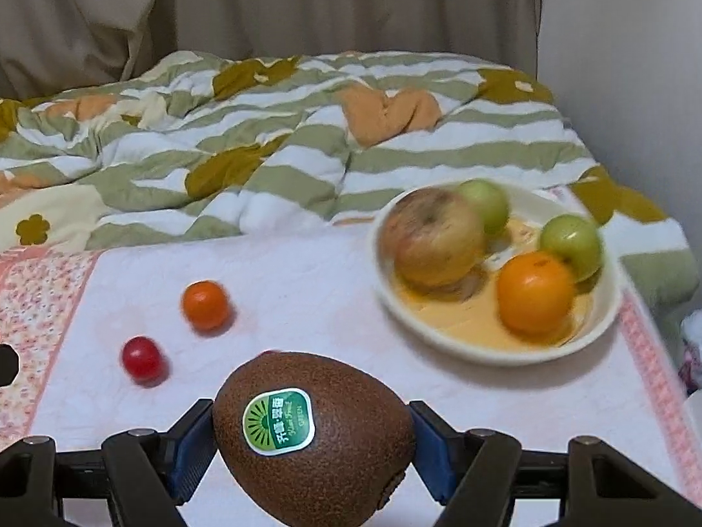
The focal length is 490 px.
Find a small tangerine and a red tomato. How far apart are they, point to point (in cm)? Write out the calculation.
Small tangerine: at (207, 304), depth: about 34.7 cm
Red tomato: at (142, 356), depth: about 32.2 cm
Difference across the image: about 5.6 cm
Depth difference = 34.7 - 32.2 = 2.5 cm
Total distance = sqrt(difference across the image^2 + depth difference^2) = sqrt(5.6^2 + 2.5^2) = 6.1 cm
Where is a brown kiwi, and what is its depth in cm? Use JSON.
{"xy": [314, 440], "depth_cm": 11.1}
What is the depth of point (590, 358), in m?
0.30
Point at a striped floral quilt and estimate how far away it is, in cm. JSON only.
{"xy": [204, 155], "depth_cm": 89.3}
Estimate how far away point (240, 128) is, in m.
0.95
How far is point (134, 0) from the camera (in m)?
1.08
